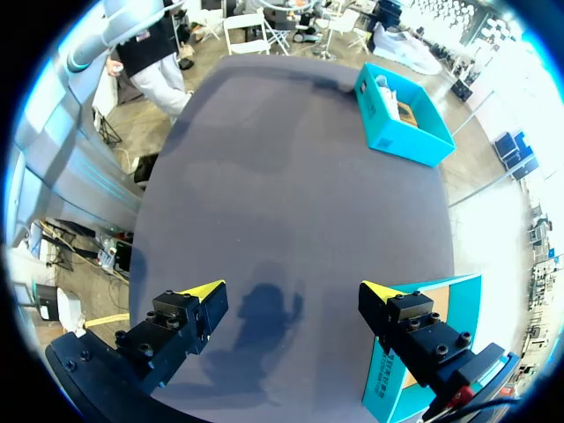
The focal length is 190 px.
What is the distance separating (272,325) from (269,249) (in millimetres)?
170

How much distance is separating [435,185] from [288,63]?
2.668ft

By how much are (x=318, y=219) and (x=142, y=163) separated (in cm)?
113.4

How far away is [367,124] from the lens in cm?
52.4

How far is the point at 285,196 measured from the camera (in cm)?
44.0

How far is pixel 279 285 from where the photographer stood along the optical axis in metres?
0.379

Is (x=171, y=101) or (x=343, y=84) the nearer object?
(x=343, y=84)

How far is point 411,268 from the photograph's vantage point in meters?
0.422

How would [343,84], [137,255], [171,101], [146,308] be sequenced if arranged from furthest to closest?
[171,101] > [343,84] > [137,255] > [146,308]

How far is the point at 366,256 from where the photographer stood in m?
0.418

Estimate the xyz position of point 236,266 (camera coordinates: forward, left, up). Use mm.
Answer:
(379, 125, -108)

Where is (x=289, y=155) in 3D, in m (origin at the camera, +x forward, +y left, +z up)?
(0.475, 0.013, 0.163)

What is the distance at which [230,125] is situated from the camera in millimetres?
488

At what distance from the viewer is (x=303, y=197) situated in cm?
44.3

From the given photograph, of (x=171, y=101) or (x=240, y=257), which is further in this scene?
(x=171, y=101)

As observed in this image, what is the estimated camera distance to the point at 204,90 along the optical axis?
53.4 cm

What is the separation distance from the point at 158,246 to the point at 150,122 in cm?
190.2

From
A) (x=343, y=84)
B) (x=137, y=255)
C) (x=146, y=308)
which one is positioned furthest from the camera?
(x=343, y=84)

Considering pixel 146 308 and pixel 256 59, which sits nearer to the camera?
pixel 146 308

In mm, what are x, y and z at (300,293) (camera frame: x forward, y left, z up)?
(378, -14, -165)

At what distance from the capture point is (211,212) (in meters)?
0.406

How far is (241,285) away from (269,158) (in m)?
0.318

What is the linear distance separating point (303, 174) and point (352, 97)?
444mm
